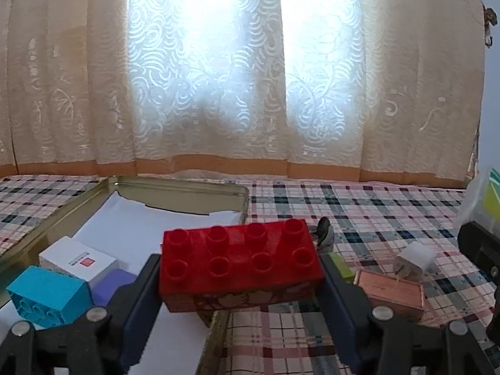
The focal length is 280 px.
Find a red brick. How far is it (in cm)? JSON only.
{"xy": [240, 264], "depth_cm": 9.9}
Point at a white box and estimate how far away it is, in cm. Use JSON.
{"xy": [77, 264], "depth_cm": 20.7}
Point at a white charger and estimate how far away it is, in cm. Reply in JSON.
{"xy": [415, 259], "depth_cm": 24.5}
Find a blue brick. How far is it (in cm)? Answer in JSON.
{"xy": [48, 295], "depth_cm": 15.8}
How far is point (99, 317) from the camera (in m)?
0.069
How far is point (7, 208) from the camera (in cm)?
34.6
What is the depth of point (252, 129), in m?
0.468
